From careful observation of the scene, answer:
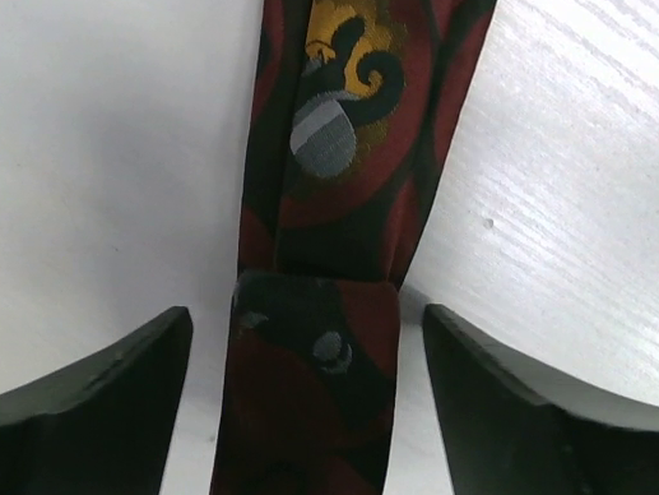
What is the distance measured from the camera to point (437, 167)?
0.132 meters

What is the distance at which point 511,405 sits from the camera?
8.7 centimetres

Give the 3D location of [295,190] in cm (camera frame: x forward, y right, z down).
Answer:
(12.2, -0.9, -1.4)

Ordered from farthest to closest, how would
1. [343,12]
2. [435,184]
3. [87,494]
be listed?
[435,184] → [343,12] → [87,494]

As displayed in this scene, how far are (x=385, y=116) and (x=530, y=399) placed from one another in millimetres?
68

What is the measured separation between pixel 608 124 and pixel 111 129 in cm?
13.5

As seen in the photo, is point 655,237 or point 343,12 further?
point 655,237

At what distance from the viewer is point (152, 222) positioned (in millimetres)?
146

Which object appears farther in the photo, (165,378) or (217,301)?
(217,301)

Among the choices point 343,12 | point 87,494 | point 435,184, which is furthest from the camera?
point 435,184

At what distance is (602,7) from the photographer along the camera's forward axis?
0.125 meters

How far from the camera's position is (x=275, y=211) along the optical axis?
13.0 centimetres

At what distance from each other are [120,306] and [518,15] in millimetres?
140

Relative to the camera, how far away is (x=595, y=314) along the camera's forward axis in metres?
0.150

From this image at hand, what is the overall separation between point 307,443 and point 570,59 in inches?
4.58

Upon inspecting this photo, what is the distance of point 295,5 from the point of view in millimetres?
117

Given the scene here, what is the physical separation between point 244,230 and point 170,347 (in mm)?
37

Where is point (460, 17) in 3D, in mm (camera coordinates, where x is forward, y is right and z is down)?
(116, 30, -53)

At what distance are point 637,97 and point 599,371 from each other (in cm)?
8.1

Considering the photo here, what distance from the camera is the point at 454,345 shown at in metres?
0.122

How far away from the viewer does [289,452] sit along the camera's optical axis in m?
0.120

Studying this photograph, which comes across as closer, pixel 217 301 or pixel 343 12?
pixel 343 12

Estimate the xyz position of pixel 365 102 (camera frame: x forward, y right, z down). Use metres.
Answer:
(0.115, 0.008, -0.033)
